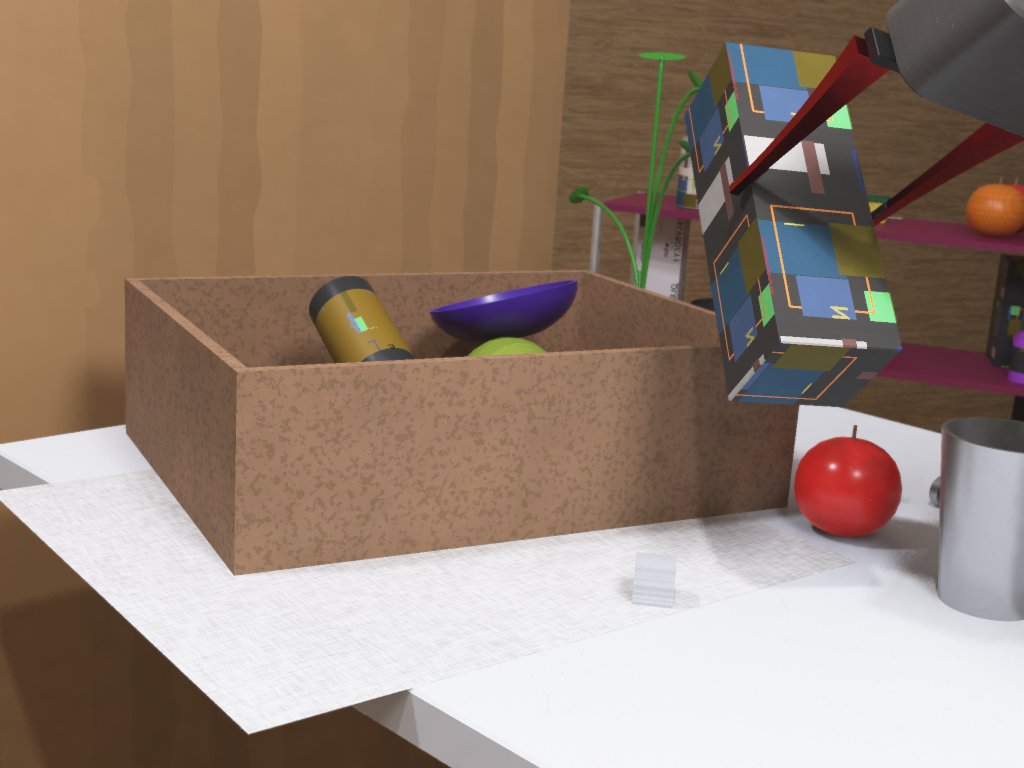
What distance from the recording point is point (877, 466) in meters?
0.855

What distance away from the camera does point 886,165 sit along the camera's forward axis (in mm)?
4130

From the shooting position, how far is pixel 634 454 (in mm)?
861

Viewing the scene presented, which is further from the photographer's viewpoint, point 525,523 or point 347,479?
point 525,523

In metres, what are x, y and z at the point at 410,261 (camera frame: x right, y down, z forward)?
(-0.104, -0.125, 1.343)

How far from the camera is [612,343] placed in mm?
1115

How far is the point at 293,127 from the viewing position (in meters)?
1.209

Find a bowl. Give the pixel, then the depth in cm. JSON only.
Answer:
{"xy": [507, 312], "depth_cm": 97.3}

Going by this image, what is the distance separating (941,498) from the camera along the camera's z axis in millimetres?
772

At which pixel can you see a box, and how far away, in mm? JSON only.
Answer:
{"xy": [787, 236], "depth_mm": 698}

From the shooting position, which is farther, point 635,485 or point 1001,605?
point 635,485

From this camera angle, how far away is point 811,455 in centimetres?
87.5

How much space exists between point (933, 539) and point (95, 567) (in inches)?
21.29

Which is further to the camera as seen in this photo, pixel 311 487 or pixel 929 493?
pixel 929 493

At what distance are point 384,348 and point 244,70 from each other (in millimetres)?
388

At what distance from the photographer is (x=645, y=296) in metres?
1.066

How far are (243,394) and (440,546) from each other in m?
0.163

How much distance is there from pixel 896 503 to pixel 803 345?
9.49 inches

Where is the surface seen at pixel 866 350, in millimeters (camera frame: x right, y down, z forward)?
(183, -17, 678)
